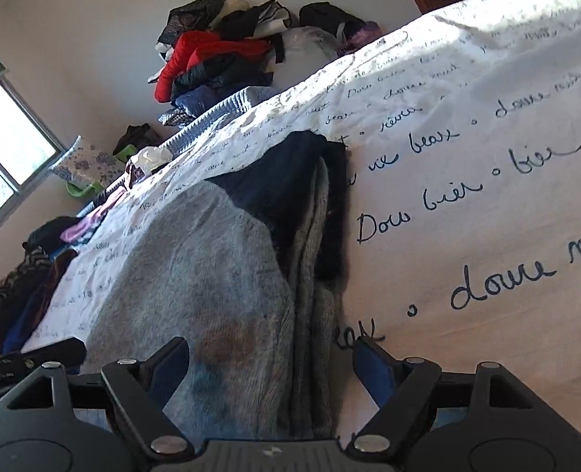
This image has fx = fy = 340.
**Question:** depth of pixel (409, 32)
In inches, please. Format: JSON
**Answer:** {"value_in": 19.1}

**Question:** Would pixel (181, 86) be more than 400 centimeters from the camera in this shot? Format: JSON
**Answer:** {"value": false}

